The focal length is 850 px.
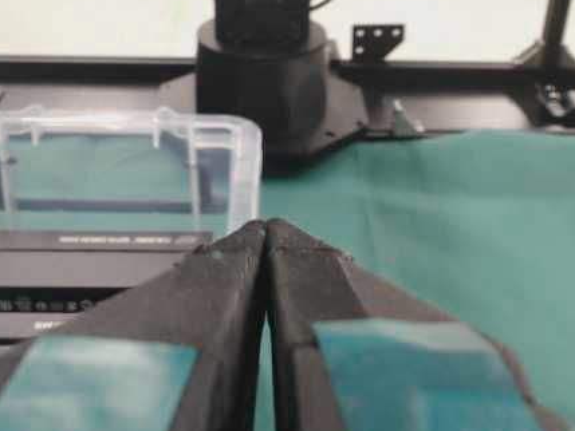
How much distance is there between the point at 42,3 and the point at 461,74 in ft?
7.391

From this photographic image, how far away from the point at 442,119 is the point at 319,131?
0.431 ft

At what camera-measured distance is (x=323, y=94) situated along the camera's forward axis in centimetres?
71.8

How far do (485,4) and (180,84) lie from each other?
232.8cm

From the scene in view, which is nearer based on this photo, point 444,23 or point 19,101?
point 19,101

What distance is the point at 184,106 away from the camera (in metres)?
0.732

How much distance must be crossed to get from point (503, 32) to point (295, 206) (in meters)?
2.209

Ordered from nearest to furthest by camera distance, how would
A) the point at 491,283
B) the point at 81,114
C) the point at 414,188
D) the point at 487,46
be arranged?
the point at 491,283, the point at 81,114, the point at 414,188, the point at 487,46

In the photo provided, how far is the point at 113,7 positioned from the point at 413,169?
89.40 inches

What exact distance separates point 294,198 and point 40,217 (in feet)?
0.679

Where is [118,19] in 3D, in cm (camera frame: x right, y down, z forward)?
(-53.6, -62.4, 268.7)

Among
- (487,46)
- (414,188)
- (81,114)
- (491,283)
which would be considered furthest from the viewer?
(487,46)

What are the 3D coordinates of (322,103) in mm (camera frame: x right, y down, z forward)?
(29, -94, 718)

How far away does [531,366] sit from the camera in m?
0.112

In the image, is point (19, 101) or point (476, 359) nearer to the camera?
point (476, 359)

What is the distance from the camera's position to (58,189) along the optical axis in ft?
1.714

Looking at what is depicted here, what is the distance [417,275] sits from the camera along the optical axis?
596 millimetres

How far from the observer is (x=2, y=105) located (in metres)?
0.754

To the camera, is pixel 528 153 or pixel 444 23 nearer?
pixel 528 153

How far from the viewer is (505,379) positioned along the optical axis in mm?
62

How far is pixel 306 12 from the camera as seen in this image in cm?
66.1

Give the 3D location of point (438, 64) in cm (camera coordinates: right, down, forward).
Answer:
(14.7, -14.6, 83.3)

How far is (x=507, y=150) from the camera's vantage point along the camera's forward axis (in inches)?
28.49
